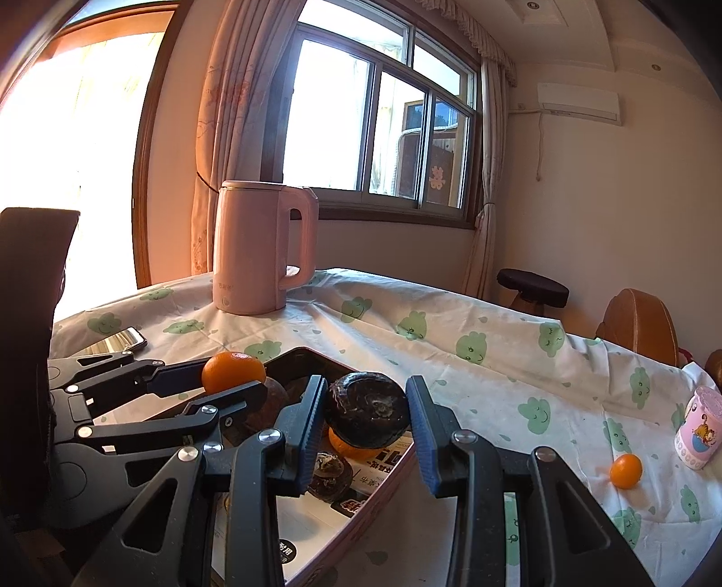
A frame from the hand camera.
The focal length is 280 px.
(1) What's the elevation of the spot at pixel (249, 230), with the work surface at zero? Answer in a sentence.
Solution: It's 13.4 cm up.
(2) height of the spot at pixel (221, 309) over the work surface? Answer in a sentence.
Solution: Its height is 0.0 cm.
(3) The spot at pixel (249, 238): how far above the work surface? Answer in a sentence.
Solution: Its height is 12.1 cm.
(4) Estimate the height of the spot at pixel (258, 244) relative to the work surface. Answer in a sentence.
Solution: It's 11.2 cm up.
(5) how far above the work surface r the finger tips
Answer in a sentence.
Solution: The tips are 10.4 cm up.
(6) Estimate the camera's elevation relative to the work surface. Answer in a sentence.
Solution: The camera is at 18.8 cm.
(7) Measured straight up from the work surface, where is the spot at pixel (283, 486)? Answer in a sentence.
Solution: It's 11.6 cm up.
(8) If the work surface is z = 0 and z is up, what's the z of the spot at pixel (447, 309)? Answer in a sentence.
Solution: It's 4.6 cm up.
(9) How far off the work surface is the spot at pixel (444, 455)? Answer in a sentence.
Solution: It's 12.4 cm up.
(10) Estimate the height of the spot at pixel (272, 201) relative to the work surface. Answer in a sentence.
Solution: Its height is 17.8 cm.
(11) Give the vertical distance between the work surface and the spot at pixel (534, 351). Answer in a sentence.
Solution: Its height is 3.1 cm.
